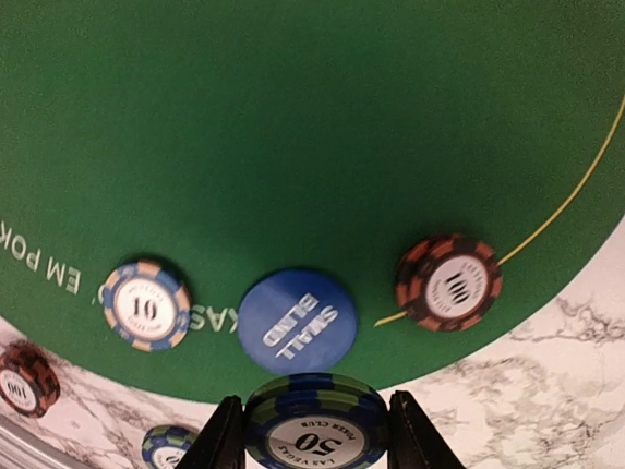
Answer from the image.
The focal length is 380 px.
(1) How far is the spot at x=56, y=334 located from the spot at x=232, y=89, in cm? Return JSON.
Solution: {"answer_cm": 14.4}
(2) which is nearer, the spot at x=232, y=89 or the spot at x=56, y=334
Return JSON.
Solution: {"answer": "spot at x=232, y=89"}
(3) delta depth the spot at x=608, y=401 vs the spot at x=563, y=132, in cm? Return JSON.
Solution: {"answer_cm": 4.8}
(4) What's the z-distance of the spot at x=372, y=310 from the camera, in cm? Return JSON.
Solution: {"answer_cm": 15.2}
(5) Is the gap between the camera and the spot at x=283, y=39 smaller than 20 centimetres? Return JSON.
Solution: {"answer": true}
